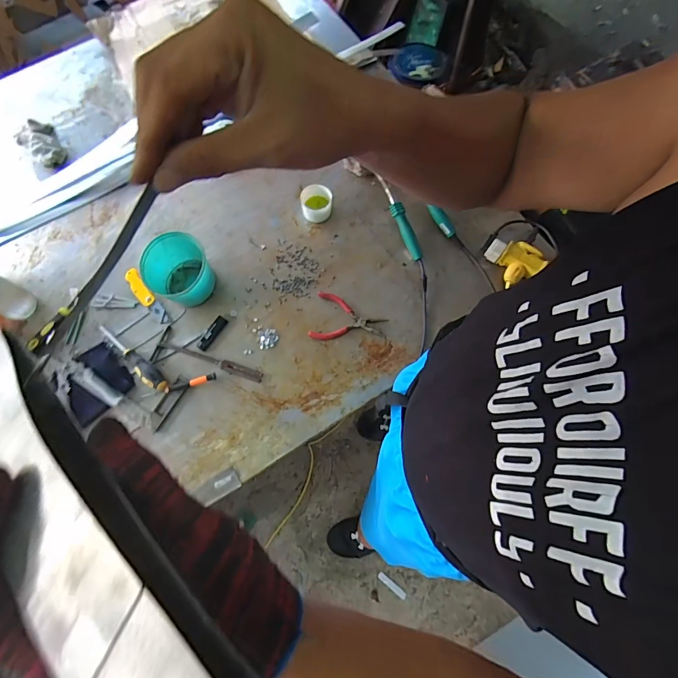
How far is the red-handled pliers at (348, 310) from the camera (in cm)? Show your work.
Edges: (308, 334), (381, 334)
Real size across the view: about 14.8 cm
Size in pixels = 381 - 308 = 73 px
Focal length: about 400 px
Depth = focal length * real size / size in pixels = 400 * 14.8 / 73 = 81.1 cm
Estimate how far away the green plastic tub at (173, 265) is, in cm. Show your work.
Edges: (139, 271), (213, 271)
Real size across the view: about 15.3 cm
Size in pixels = 213 - 139 = 74 px
Depth = focal length * real size / size in pixels = 400 * 15.3 / 74 = 82.7 cm
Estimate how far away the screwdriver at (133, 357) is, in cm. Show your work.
Edges: (99, 328), (169, 391)
Real size across the view: about 18.1 cm
Size in pixels = sqrt((169 - 99)^2 + (391 - 328)^2) = 94 px
Depth = focal length * real size / size in pixels = 400 * 18.1 / 94 = 77.0 cm
